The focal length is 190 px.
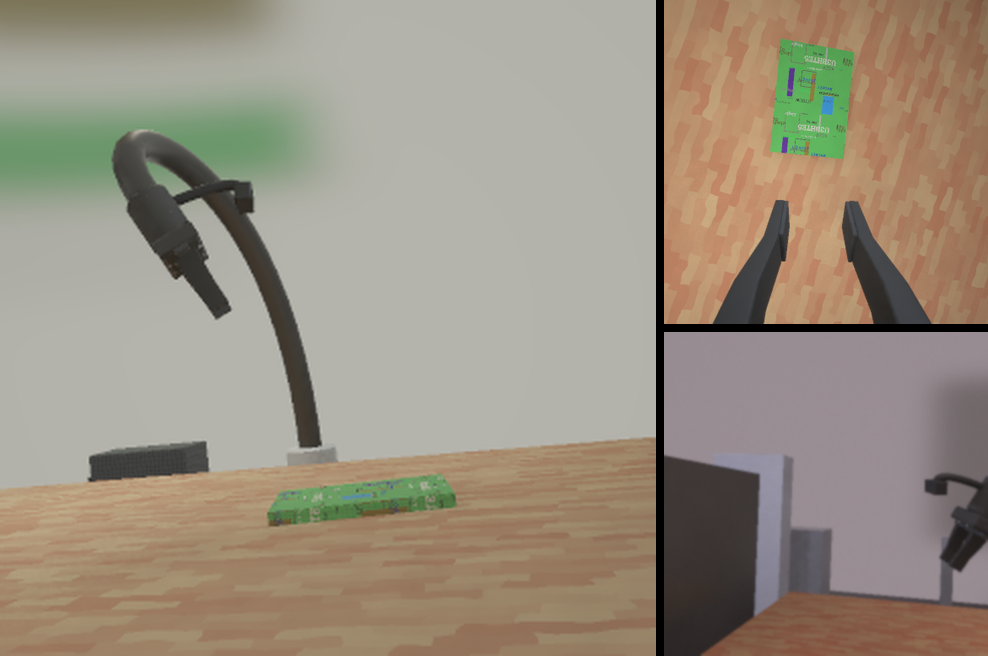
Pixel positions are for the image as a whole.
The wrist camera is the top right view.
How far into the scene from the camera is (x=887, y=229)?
0.410 meters

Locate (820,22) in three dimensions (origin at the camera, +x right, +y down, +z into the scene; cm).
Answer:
(-1.2, -26.2, 36.2)

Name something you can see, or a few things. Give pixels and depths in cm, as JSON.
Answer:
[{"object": "book", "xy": [812, 99], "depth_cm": 34.8}]

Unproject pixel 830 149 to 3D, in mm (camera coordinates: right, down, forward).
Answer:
(6, -23, 360)

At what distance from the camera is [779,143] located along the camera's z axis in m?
0.337

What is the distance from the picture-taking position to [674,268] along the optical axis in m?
0.316

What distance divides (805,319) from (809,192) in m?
0.252

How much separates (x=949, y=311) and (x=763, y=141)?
545mm

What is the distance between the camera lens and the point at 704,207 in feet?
1.064

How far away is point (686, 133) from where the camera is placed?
1.027 ft

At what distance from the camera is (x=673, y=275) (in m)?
0.316

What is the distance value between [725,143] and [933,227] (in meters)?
0.455

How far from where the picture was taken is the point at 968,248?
0.459 meters

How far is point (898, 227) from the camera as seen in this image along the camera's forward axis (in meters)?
0.417
